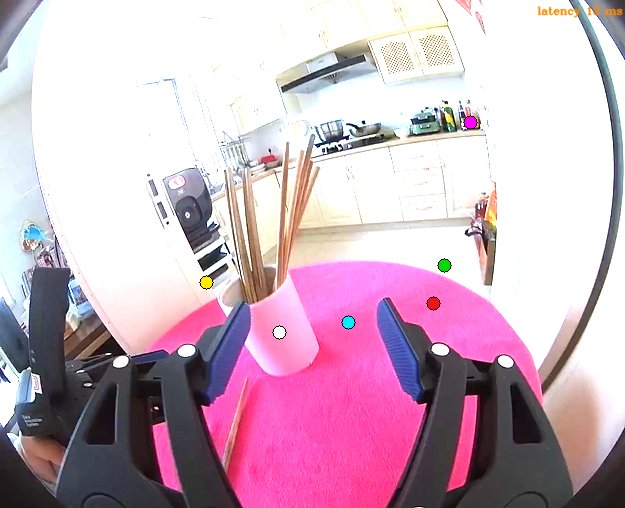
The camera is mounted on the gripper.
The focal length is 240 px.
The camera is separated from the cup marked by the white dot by 9.0 inches.
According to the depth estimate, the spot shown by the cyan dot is 12.0 inches from the camera.
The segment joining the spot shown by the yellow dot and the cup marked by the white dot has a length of 17.6 inches.
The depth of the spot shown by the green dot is 57.0 inches.
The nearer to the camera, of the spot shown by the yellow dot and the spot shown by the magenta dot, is the spot shown by the yellow dot.
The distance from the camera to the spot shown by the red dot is 10.9 inches.
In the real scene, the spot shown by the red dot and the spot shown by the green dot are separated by 54.1 inches, point to point.
